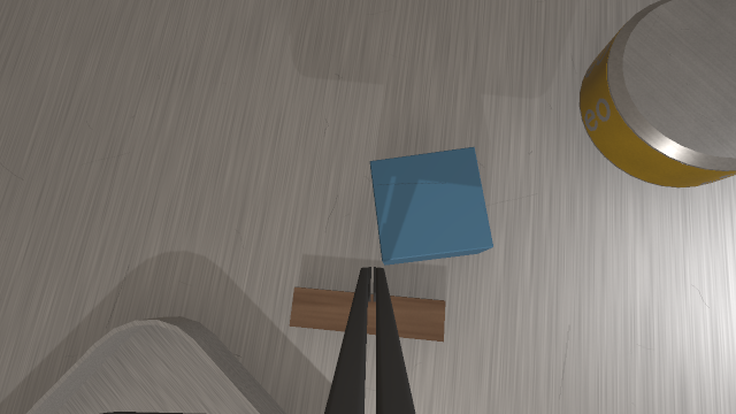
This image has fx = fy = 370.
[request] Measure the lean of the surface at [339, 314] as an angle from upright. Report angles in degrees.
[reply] 90
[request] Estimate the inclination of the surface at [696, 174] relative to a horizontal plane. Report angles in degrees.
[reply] 90
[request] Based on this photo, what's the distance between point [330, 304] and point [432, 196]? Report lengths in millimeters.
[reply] 70
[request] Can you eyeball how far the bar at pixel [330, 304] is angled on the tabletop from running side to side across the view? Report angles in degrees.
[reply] 5
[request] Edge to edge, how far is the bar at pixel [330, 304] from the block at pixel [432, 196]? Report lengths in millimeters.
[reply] 14
